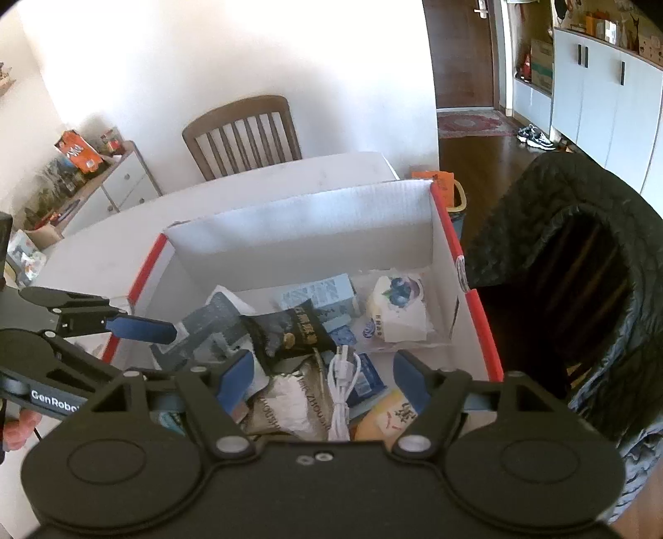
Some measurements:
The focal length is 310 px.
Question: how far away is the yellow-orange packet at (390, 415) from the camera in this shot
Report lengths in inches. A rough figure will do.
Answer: 7 in, roughly.

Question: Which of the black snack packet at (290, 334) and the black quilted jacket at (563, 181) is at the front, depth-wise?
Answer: Looks like the black snack packet.

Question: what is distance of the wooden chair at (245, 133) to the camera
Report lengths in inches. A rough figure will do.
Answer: The wooden chair at (245, 133) sits about 44 in away.

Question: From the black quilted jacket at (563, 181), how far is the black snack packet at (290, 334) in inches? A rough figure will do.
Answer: Approximately 19 in.

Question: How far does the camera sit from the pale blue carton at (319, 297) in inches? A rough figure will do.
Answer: About 11 in.

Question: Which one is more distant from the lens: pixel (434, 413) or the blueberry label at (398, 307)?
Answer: The more distant is the blueberry label at (398, 307).

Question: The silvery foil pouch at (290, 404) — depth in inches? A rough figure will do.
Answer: Approximately 9 in.

